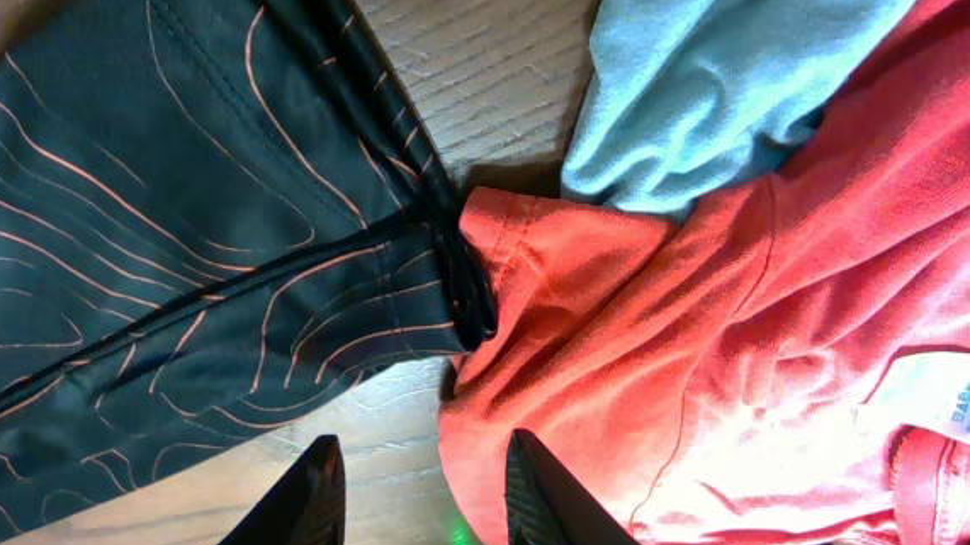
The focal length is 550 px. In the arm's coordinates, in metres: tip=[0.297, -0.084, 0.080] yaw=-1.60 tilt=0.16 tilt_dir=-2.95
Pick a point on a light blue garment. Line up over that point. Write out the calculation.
Light blue garment: at (729, 48)
Spot straight below the gripper: (412, 236)
Error right in the image ≈ 0.075 m
Error up in the image ≈ 0.054 m
Image right, in the arm's axes = (cos(yaw), sin(yaw)) = (cos(-1.60), sin(-1.60)) = (-0.029, -1.000)
Image up, in the arm's axes = (-sin(yaw), cos(yaw)) = (1.000, -0.029)
Move = error right × image right + error up × image up = 0.075 × (-0.029, -1.000) + 0.054 × (1.000, -0.029) = (0.052, -0.077) m
Target = tip + move = (0.297, -0.084) + (0.052, -0.077) = (0.349, -0.161) m
Length of the move = √(0.052² + (-0.077)²) = 0.093 m
Lined up to begin with (within 0.02 m)? 0.093 ≥ 0.02, so no
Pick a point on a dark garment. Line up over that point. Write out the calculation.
Dark garment: at (175, 252)
Spot straight below the gripper: (412, 236)
Error right in the image ≈ -0.076 m
Error up in the image ≈ -0.010 m
Image right, in the arm's axes = (cos(yaw), sin(yaw)) = (cos(-1.60), sin(-1.60)) = (-0.029, -1.000)
Image up, in the arm's axes = (-sin(yaw), cos(yaw)) = (1.000, -0.029)
Move = error right × image right + error up × image up = -0.076 × (-0.029, -1.000) + (-0.010) × (1.000, -0.029) = (-0.008, 0.076) m
Target = tip + move = (0.297, -0.084) + (-0.008, 0.076) = (0.289, -0.008) m
Length of the move = √((-0.008)² + 0.076²) = 0.076 m
Lined up to begin with (within 0.02 m)? 0.076 ≥ 0.02, so no
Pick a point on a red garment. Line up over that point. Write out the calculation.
Red garment: at (700, 342)
Spot straight below the gripper: (412, 236)
Error right in the image ≈ 0.086 m
Error up in the image ≈ -0.027 m
Image right, in the arm's axes = (cos(yaw), sin(yaw)) = (cos(-1.60), sin(-1.60)) = (-0.029, -1.000)
Image up, in the arm's axes = (-sin(yaw), cos(yaw)) = (1.000, -0.029)
Move = error right × image right + error up × image up = 0.086 × (-0.029, -1.000) + (-0.027) × (1.000, -0.029) = (-0.029, -0.085) m
Target = tip + move = (0.297, -0.084) + (-0.029, -0.085) = (0.268, -0.169) m
Length of the move = √((-0.029)² + (-0.085)²) = 0.090 m
Lined up to begin with (within 0.02 m)? 0.090 ≥ 0.02, so no
